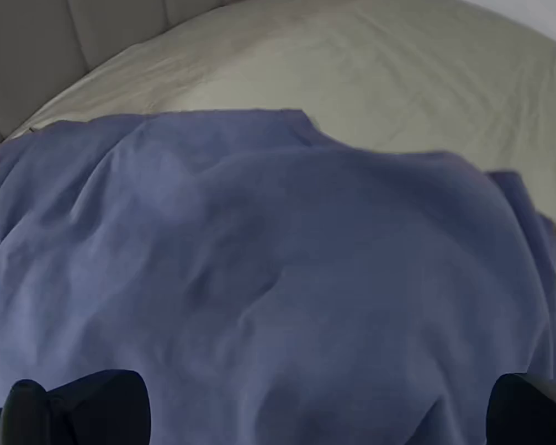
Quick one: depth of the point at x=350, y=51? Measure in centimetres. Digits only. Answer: 36.1
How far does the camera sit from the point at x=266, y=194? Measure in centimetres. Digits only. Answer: 20.3
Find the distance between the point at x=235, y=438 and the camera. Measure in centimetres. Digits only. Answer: 11.8
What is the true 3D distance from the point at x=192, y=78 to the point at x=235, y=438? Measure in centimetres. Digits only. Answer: 34.6
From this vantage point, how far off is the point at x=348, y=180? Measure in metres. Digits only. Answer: 0.200
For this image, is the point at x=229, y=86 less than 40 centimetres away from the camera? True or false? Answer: True.
